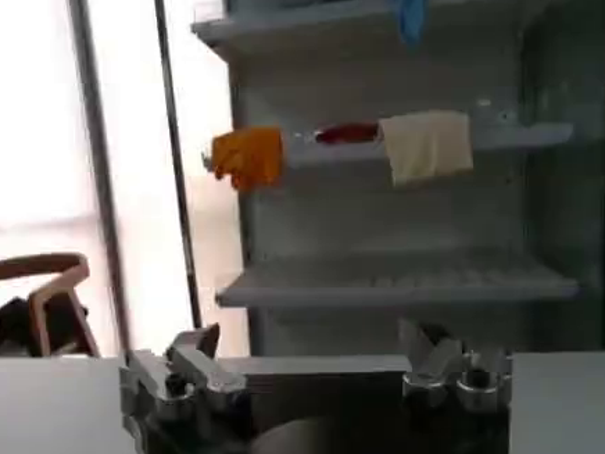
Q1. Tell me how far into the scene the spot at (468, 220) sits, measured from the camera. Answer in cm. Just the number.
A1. 147.6

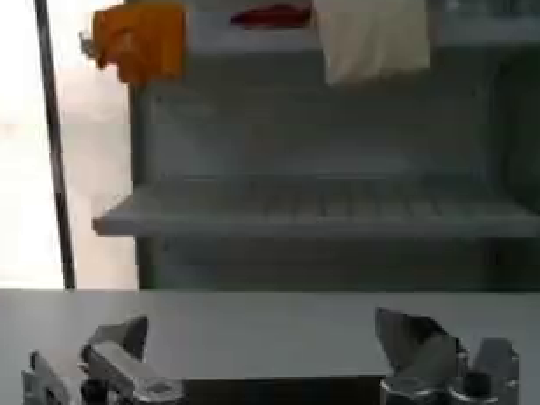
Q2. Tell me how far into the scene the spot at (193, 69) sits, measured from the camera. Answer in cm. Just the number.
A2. 150.5

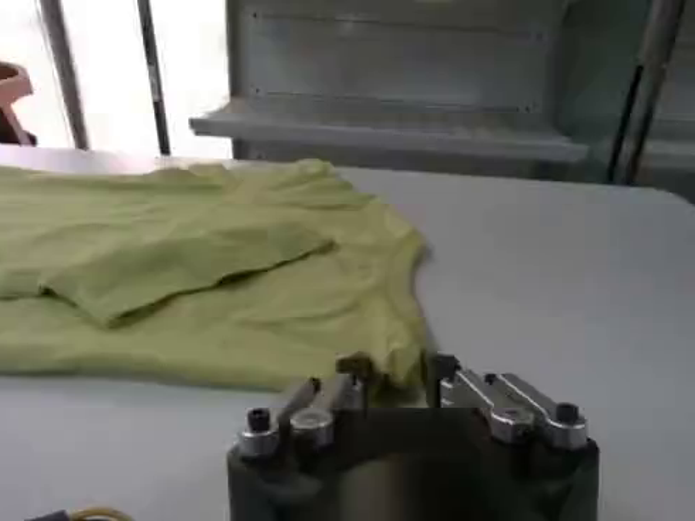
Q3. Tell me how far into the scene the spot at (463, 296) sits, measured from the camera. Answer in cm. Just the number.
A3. 30.0

